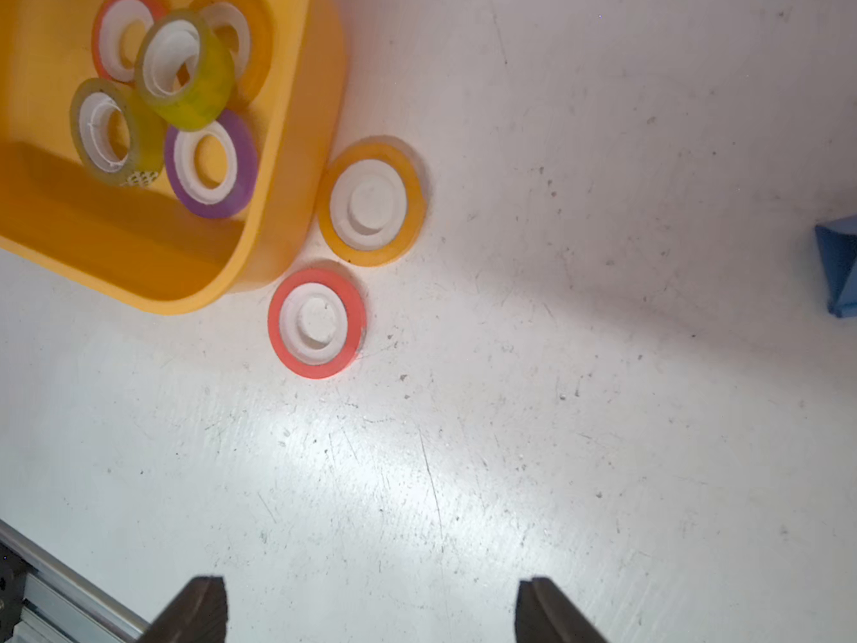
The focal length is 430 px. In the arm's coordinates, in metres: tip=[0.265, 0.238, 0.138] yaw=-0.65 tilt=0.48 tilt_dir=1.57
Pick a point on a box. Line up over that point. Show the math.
Box: at (290, 193)
Going straight down, the gripper lands at: (464, 443)
Offset right in the image ~ -0.072 m
Offset up in the image ~ 0.109 m
Image right, in the arm's axes = (cos(yaw), sin(yaw)) = (cos(-0.65), sin(-0.65)) = (0.796, -0.605)
Image up, in the arm's axes = (-sin(yaw), cos(yaw)) = (0.605, 0.796)
Move = offset right * image right + offset up * image up = -0.072 * (0.796, -0.605) + 0.109 * (0.605, 0.796) = (0.009, 0.130) m
Goal = tip + move = (0.265, 0.238) + (0.009, 0.130) = (0.274, 0.368) m
Length of the move = sqrt(0.009**2 + 0.130**2) = 0.130 m
Lined up already (within 0.02 m)? 0.130 >= 0.02, so no
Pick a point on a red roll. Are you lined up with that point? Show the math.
Red roll: at (317, 324)
Going straight down, the gripper lands at: (464, 443)
Offset right in the image ~ -0.078 m
Offset up in the image ~ 0.055 m
Image right, in the arm's axes = (cos(yaw), sin(yaw)) = (cos(-0.65), sin(-0.65)) = (0.796, -0.605)
Image up, in the arm's axes = (-sin(yaw), cos(yaw)) = (0.605, 0.796)
Move = offset right * image right + offset up * image up = -0.078 * (0.796, -0.605) + 0.055 * (0.605, 0.796) = (-0.029, 0.091) m
Goal = tip + move = (0.265, 0.238) + (-0.029, 0.091) = (0.236, 0.329) m
Length of the move = sqrt((-0.029)**2 + 0.091**2) = 0.096 m
Lined up (within 0.02 m)? 0.096 >= 0.02, so no
